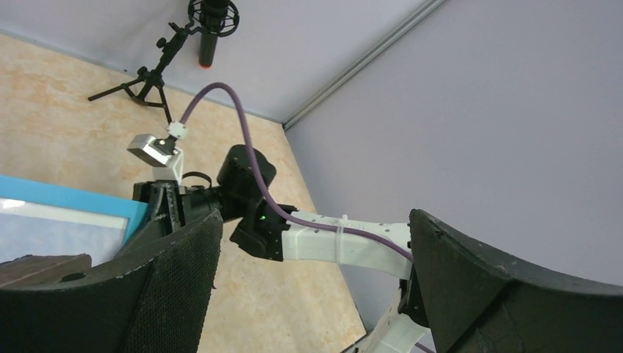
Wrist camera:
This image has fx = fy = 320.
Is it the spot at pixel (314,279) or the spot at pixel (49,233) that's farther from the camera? spot at pixel (314,279)
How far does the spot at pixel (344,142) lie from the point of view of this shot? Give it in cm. 101.7
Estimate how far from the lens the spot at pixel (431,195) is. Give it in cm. 85.0
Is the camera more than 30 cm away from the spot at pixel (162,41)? Yes.
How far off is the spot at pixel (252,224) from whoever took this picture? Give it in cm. 43.6
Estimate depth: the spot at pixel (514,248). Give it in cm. 73.2
